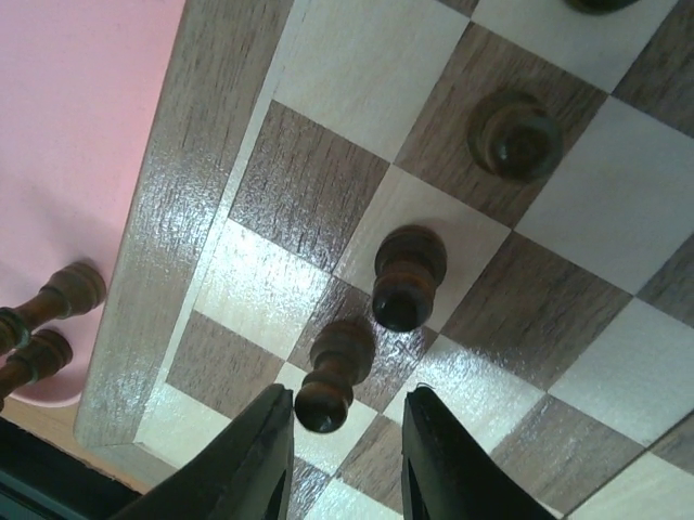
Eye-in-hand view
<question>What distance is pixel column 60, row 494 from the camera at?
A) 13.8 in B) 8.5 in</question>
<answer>B)</answer>
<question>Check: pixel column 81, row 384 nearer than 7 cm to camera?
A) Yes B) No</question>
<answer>B)</answer>
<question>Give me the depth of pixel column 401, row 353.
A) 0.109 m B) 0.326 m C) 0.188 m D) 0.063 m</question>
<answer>A)</answer>
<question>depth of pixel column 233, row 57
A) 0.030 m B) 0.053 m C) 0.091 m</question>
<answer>C)</answer>
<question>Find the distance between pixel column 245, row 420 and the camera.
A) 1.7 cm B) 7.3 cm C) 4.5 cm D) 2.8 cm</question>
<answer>B)</answer>
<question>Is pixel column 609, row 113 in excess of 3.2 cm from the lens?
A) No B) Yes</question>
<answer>B)</answer>
